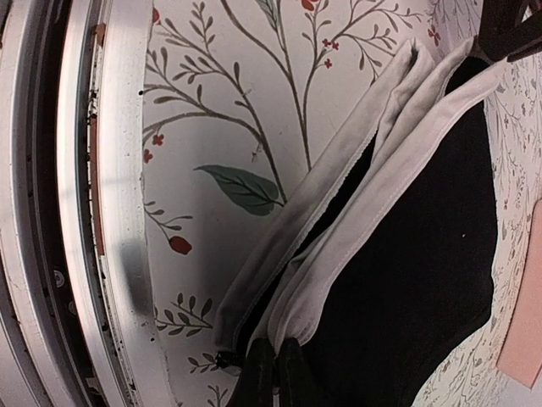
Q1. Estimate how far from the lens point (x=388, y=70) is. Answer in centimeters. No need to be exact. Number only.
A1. 13

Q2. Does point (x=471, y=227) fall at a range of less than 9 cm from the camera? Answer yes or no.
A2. no

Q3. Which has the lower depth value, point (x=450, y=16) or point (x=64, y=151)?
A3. point (x=64, y=151)

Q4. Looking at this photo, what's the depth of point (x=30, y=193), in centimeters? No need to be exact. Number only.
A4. 8

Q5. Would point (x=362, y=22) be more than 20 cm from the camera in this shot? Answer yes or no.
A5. no

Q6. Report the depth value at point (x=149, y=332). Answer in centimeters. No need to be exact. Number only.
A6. 10

